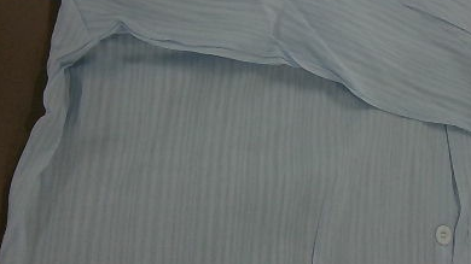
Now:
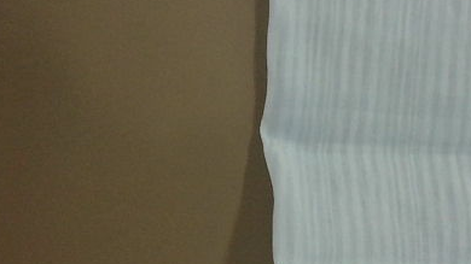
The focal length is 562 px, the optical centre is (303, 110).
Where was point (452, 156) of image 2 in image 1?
out of view
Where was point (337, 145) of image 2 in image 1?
out of view
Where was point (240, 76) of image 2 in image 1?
out of view
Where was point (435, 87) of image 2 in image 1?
out of view
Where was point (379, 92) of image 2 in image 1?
out of view
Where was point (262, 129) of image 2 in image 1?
out of view
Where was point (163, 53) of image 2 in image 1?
out of view
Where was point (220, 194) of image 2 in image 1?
out of view
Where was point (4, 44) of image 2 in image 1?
out of view
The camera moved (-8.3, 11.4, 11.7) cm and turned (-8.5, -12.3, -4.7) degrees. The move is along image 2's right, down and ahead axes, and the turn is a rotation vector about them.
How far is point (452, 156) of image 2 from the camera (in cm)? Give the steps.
In image 1: out of view, so can't triangulate
Estimated depth ~ 21.6 cm
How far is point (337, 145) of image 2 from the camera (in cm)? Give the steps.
In image 1: out of view, so can't triangulate
Estimated depth ~ 21.0 cm
